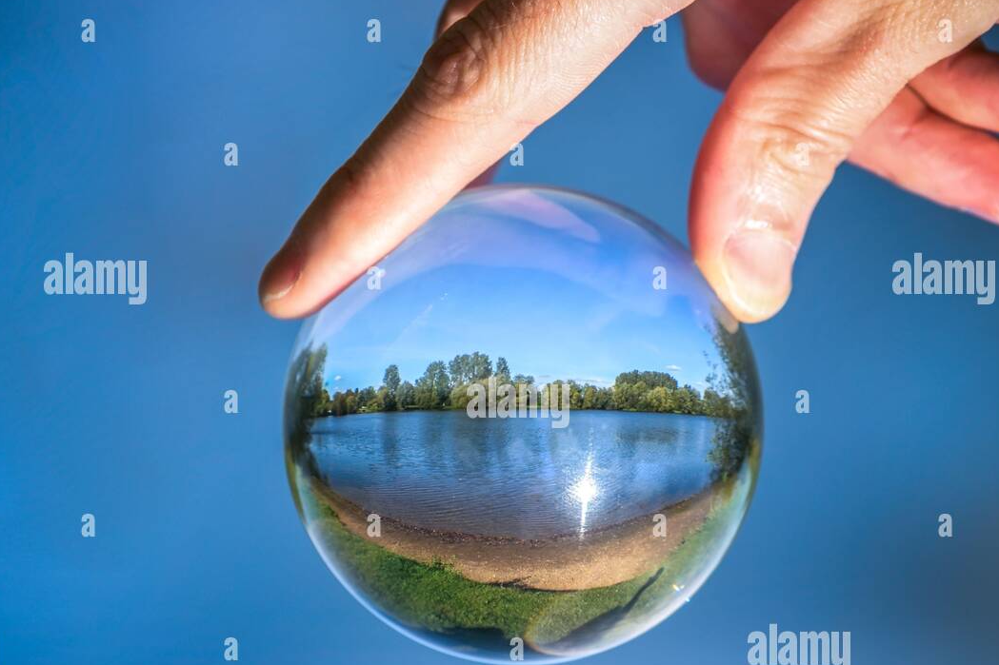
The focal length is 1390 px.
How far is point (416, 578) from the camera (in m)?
0.240
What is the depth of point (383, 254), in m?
0.241
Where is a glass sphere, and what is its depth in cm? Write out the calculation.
Location: (526, 429)
Endpoints: (348, 585), (696, 274)
Span in pixels = sqrt((696 - 348)^2 + (585 - 274)^2) = 467 px
Physical span ≈ 7.9 cm
Depth = focal length * physical span / span in pixels = 1390 * 7.9 / 467 = 23.5 cm
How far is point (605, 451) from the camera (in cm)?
23.1
